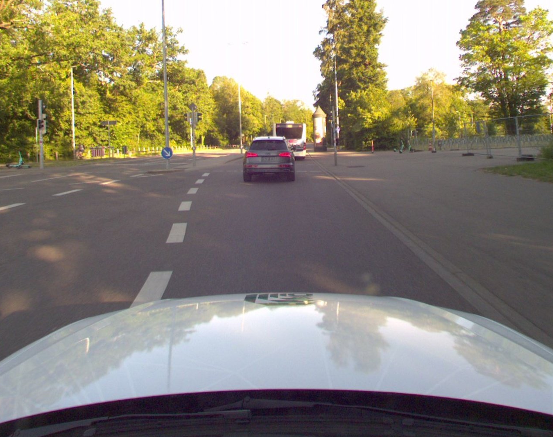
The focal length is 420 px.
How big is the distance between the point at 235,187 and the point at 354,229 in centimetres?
652

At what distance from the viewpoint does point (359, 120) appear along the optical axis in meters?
44.1

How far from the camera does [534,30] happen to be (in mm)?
56873

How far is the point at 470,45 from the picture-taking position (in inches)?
2328

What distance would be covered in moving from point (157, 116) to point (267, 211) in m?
61.4

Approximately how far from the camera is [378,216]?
315 inches

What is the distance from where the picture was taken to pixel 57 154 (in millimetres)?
43843

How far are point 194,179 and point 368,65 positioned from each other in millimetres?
47108

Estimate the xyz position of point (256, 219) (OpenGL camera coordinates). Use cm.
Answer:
(-37, 2, -782)

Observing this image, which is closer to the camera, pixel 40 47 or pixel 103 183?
pixel 103 183

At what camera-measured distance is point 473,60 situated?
190 feet

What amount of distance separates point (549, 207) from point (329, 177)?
8.65m

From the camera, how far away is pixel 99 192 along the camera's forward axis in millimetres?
12306

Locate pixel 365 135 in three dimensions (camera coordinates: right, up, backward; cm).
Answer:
(905, 838, -4211)

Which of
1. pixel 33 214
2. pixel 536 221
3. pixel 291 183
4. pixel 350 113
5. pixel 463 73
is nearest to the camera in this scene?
pixel 536 221

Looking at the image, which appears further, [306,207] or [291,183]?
[291,183]

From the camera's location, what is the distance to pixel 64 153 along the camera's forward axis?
4518cm

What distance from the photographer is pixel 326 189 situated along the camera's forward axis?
11.9 meters

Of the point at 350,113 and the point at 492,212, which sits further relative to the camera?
the point at 350,113

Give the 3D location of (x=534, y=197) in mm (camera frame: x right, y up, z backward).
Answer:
(5273, 464, -8748)

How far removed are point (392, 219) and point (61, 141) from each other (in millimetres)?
45557

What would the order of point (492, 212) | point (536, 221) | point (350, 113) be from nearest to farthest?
point (536, 221) → point (492, 212) → point (350, 113)

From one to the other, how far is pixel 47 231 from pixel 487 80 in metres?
62.6
